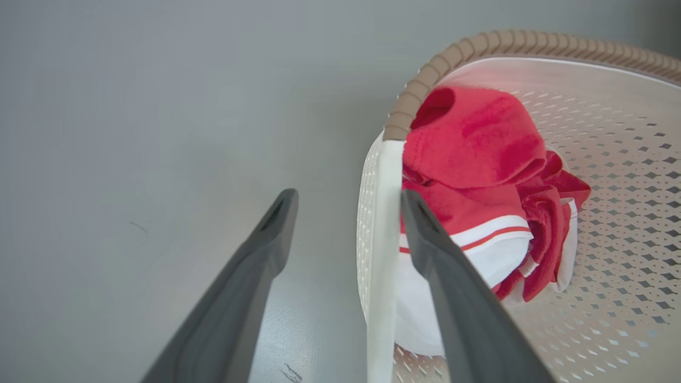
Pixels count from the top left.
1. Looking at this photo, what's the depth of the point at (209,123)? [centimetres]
It's 20.5 cm away.
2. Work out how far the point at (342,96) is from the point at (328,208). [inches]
It comes to 3.8 in.
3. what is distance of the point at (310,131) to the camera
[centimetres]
Maybe 21.8 cm.
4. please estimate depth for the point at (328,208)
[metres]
Maybe 0.223 m.
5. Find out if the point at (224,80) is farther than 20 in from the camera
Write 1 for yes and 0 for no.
0
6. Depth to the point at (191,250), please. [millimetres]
205 mm from the camera.
